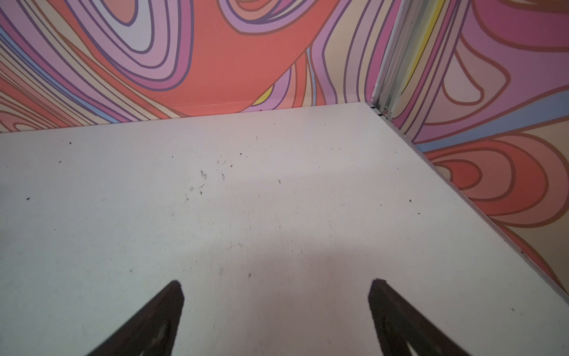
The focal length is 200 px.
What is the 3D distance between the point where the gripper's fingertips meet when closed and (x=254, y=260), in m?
0.10

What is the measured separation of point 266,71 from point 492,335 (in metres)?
0.42

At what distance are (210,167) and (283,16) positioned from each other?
26.8cm

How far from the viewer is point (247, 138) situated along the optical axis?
1.071 feet

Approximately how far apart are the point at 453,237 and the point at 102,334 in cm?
31.7

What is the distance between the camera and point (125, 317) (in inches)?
6.17

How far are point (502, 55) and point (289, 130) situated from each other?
10.41 inches

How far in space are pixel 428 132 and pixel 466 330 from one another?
0.28 metres

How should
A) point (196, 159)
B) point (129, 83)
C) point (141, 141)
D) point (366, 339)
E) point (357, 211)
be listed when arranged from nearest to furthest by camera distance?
point (366, 339) → point (357, 211) → point (196, 159) → point (141, 141) → point (129, 83)

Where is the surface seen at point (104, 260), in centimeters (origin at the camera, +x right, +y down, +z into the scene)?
(-16.2, 7.4, 18.9)

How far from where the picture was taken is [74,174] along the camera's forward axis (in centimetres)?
27.4

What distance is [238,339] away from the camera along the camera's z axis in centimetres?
14.7

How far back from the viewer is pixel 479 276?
173 millimetres

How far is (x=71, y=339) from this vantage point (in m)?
0.15

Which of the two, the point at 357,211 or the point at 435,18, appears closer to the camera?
the point at 357,211

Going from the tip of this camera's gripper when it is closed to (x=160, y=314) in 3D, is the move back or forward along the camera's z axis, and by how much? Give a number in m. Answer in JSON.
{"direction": "back", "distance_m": 0.019}

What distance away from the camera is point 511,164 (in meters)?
0.23

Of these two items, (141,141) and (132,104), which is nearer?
(141,141)

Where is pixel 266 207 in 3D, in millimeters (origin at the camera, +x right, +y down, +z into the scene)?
(-11, 33, 229)

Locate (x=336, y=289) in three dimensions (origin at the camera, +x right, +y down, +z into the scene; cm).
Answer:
(5.1, 8.9, 16.8)

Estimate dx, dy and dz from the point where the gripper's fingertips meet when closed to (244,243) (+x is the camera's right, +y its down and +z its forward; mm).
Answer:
(-30, 12, 104)

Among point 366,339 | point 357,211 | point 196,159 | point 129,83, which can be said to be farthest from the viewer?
point 129,83

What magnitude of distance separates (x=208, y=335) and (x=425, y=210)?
242 mm

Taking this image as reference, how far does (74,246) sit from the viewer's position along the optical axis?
0.654 feet

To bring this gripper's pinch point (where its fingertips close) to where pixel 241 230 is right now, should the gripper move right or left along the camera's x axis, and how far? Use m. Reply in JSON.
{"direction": "left", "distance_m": 0.034}

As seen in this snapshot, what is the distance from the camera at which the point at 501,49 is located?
0.22 m

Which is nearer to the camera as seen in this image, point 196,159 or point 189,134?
point 196,159
